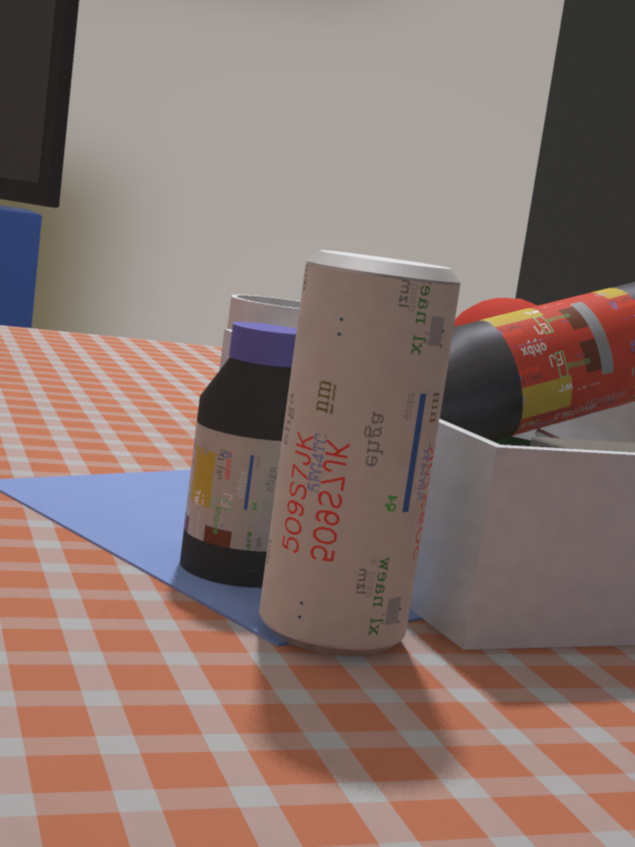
Camera-to-surface at (165, 358) range? (in centimeters) Number only.
Answer: 109.1
How far does the can near (357, 451) lie from the point of view of this shot? (in centimeters) Number only.
Answer: 38.5
Can you tell if the bottle near (542, 365) is more than 23 centimeters away from the camera? Return a boolean.
Answer: true
Which of the two, the surface at (26, 184) or the surface at (257, 533), is further from the camera?
Answer: surface at (26, 184)
Which is nearer in depth, the surface at (580, 709) or the surface at (623, 282)?
Answer: surface at (580, 709)
Does the surface at (534, 482) fall at a range of less than 70 centimeters from the camera? Return a boolean.
Answer: true
